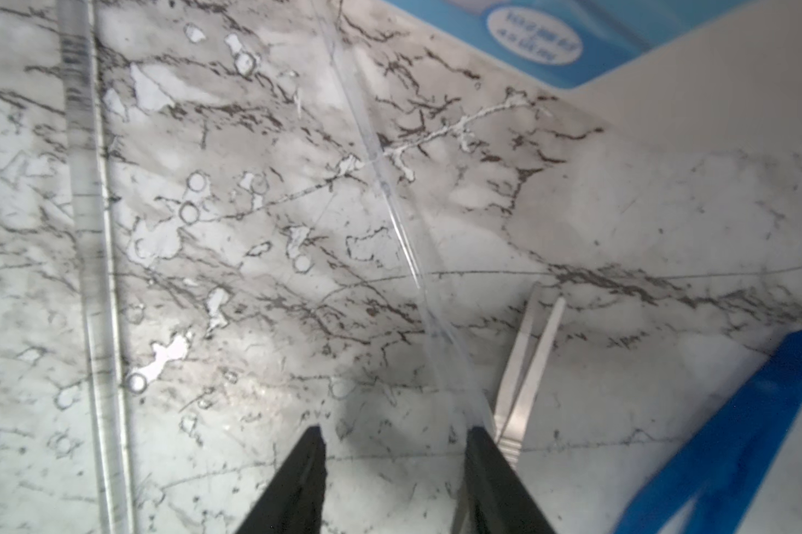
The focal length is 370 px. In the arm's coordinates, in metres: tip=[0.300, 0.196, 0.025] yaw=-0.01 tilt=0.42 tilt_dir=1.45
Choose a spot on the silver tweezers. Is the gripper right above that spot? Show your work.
Silver tweezers: pixel (520, 381)
Where the gripper would land: (390, 422)
Error right in the image: about 0.039 m
Error up in the image: about 0.011 m
Image right, in the arm's axes = (cos(yaw), sin(yaw)) = (cos(-0.01), sin(-0.01)) = (1.000, -0.010)
Image up, in the arm's axes = (-sin(yaw), cos(yaw)) = (0.010, 1.000)
Move = error right * image right + error up * image up = 0.039 * (1.000, -0.010) + 0.011 * (0.010, 1.000) = (0.039, 0.011) m
New position = tip + move = (0.300, 0.196) + (0.039, 0.011) = (0.339, 0.207) m
Distance to move = sqrt(0.039^2 + 0.011^2) = 0.041 m
Lined up (within 0.02 m)? 0.041 >= 0.02, so no
